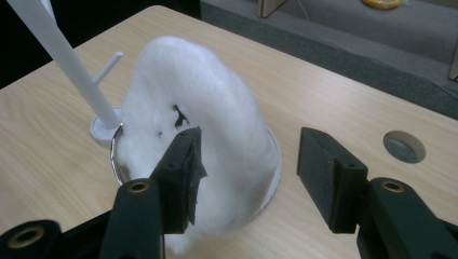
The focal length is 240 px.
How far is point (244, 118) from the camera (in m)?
0.128
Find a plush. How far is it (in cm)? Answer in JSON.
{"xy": [216, 108], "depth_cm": 13.3}
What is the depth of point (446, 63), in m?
1.388
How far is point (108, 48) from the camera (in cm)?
44.1
